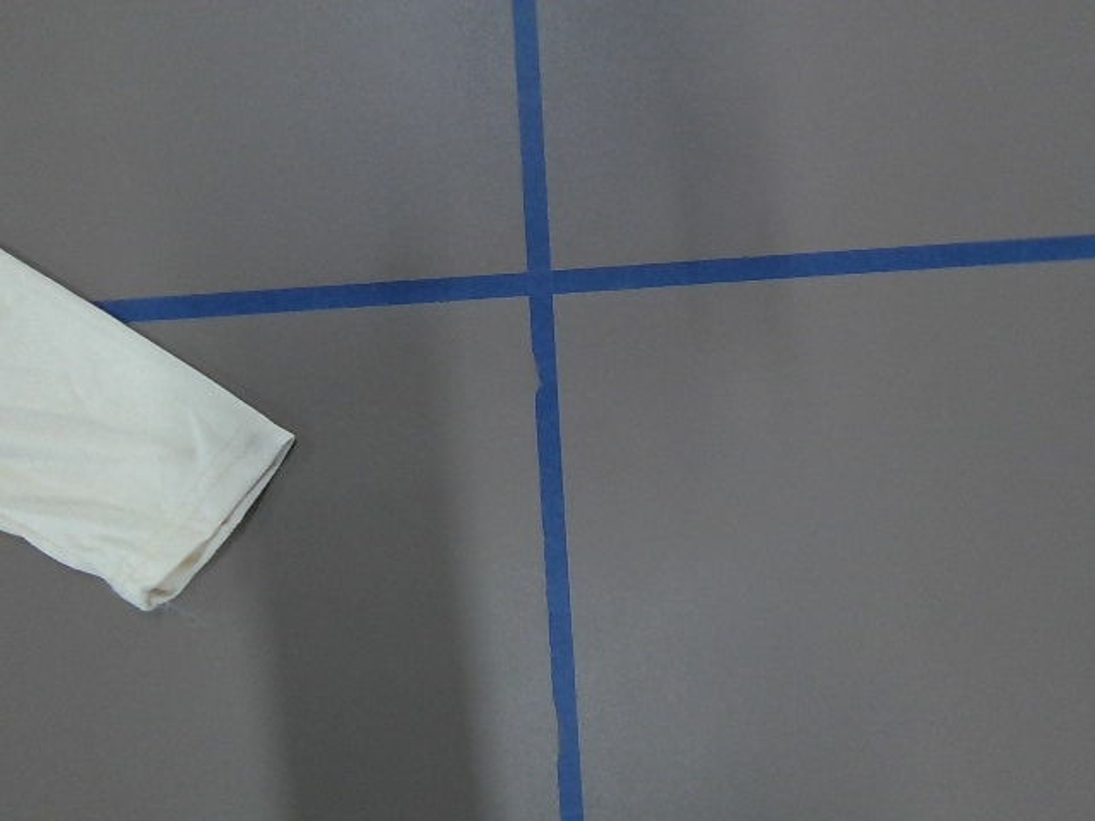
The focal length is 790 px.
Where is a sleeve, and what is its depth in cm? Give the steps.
Pixel: (134, 462)
Edges: (28, 540), (149, 343)
Size in the image = √((149 − 28)² + (540 − 343)²) = 231 px
Real size ≈ 9.9 cm
Distance = focal length × real size / size in the image = 790 × 9.9 / 231 = 33.9 cm
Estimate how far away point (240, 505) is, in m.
0.335
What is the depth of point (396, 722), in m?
0.338
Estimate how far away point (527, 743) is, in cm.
33.7
